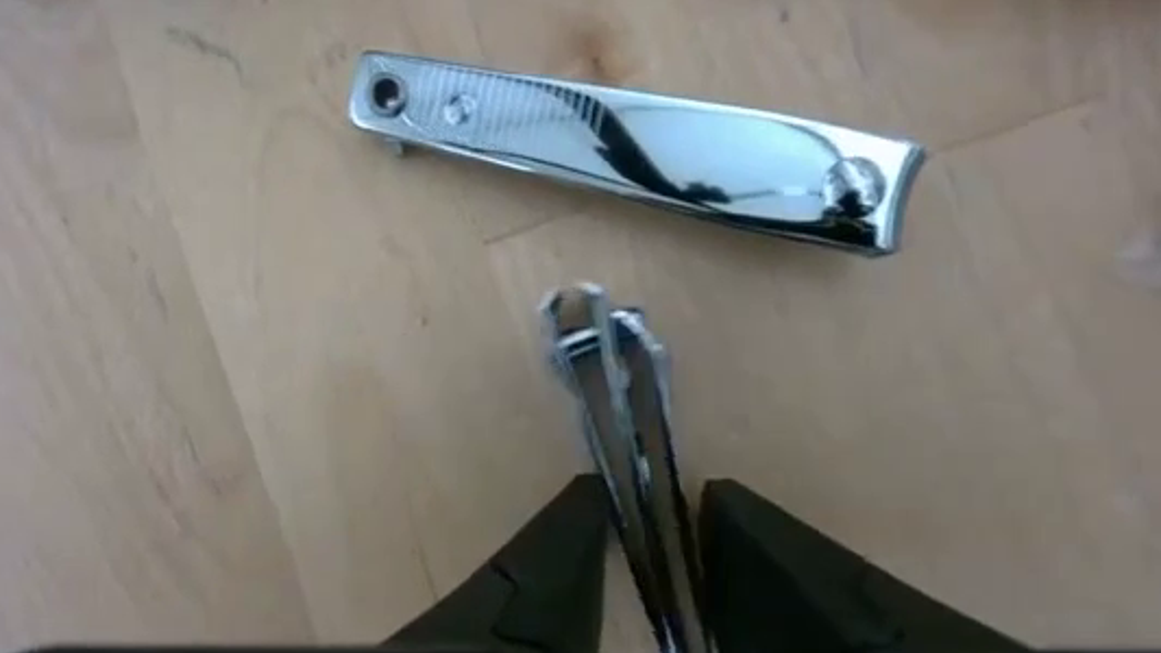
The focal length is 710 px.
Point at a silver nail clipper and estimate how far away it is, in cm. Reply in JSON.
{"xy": [796, 179], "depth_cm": 8.3}
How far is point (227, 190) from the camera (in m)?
0.097
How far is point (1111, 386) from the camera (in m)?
0.096
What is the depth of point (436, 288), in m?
0.092
